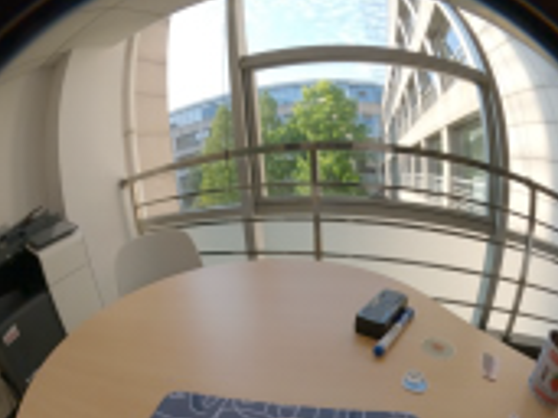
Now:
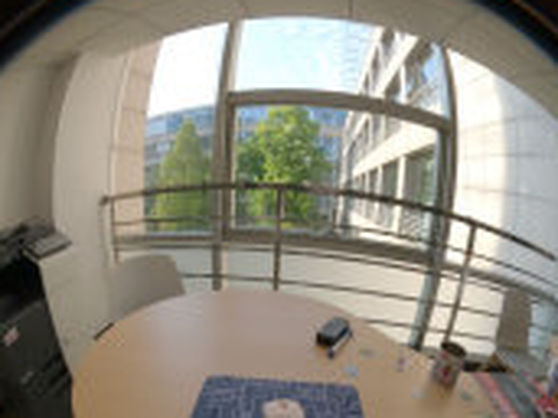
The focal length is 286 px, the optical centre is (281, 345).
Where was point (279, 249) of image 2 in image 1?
[318, 218]
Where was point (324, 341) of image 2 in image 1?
[368, 330]
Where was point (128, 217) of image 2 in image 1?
[149, 197]
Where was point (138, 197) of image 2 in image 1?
[156, 176]
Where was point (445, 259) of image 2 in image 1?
[507, 226]
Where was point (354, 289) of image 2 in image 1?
[409, 261]
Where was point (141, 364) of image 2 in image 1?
[97, 370]
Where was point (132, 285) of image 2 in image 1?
[140, 267]
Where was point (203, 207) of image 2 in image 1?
[230, 178]
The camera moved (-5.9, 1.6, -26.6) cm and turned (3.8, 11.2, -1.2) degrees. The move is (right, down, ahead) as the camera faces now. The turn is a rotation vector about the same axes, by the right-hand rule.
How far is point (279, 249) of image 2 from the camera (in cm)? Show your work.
In image 1: (318, 218)
Lens distortion: too large to triangulate
Depth: about 177.2 cm
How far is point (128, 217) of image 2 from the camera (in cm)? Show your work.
In image 1: (149, 197)
Lens distortion: too large to triangulate
Depth: about 181.8 cm
